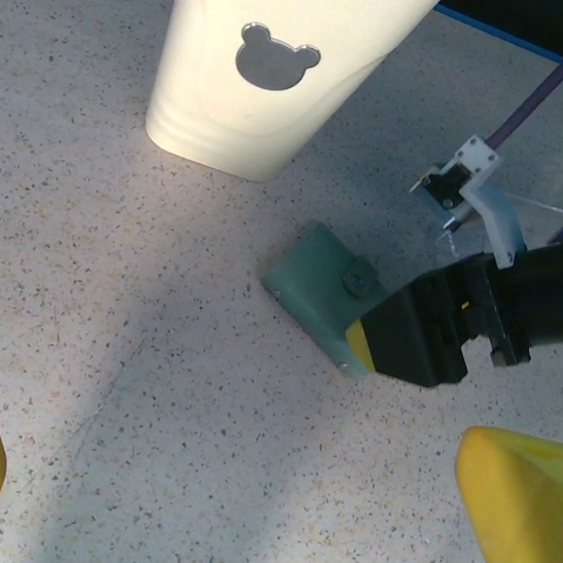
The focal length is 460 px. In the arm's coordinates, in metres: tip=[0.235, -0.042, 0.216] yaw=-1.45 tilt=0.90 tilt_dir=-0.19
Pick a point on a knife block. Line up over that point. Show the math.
Knife block: at (245, 129)
Where the gripper would land: (106, 455)
Error right in the picture ≈ 0.066 m
Error up in the picture ≈ 0.212 m
Picture right, in the arm's axes = (cos(yaw), sin(yaw)) = (cos(-1.45), sin(-1.45)) = (0.121, -0.993)
Picture up, in the arm's axes = (-sin(yaw), cos(yaw)) = (0.993, 0.121)
Move = error right * picture right + error up * picture up = 0.066 * (0.121, -0.993) + 0.212 * (0.993, 0.121) = (0.219, -0.040) m
New position = tip + move = (0.235, -0.042) + (0.219, -0.040) = (0.454, -0.082) m
Distance to move = sqrt(0.219^2 + (-0.040)^2) = 0.223 m
Lined up before the move (within 0.02 m)? 0.223 >= 0.02, so no
